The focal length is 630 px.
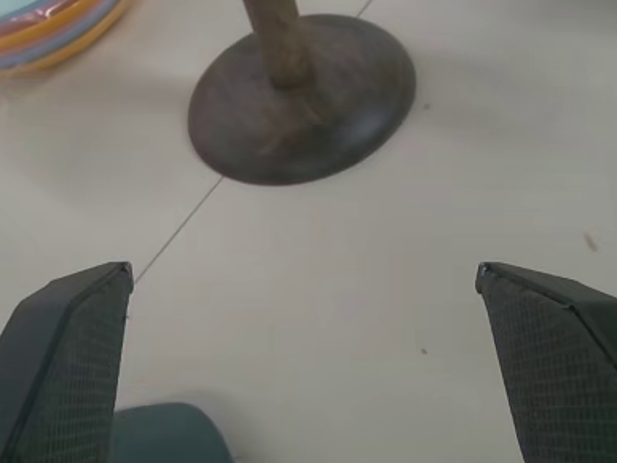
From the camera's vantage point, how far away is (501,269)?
0.102 metres

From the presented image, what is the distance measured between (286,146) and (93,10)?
226mm

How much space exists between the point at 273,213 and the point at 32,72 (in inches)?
10.96

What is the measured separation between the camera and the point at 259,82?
15.93 inches

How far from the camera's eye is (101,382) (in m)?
0.082

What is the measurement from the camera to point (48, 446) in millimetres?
63

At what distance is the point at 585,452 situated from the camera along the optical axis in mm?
76

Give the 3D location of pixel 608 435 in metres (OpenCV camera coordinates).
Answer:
(0.033, 0.022, 0.072)

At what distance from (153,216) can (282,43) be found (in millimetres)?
129

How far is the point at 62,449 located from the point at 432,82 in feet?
1.199

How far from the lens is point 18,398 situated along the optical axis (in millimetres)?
61

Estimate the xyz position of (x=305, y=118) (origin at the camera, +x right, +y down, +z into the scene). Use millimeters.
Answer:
(-2, -69, 384)

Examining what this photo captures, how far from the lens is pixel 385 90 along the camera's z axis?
0.389 meters

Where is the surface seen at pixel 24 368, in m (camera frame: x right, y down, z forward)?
(-0.030, 0.015, 0.065)

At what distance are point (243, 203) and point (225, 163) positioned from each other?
0.029 metres

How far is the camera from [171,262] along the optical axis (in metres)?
0.357

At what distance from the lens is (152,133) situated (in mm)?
427

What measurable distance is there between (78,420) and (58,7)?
18.49 inches
